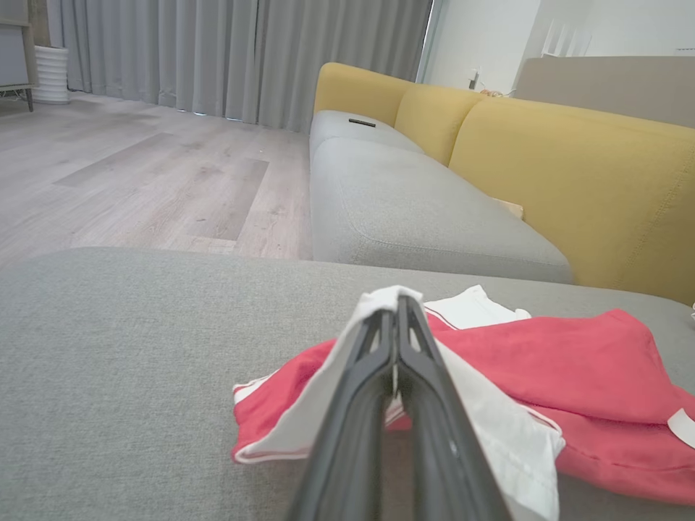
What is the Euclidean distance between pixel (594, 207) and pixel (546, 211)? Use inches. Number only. 6.4
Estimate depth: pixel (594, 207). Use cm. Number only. 78.7
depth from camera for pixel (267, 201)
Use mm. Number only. 1726
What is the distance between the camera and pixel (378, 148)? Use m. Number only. 1.389
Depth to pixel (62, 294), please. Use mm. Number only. 334
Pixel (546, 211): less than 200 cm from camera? yes
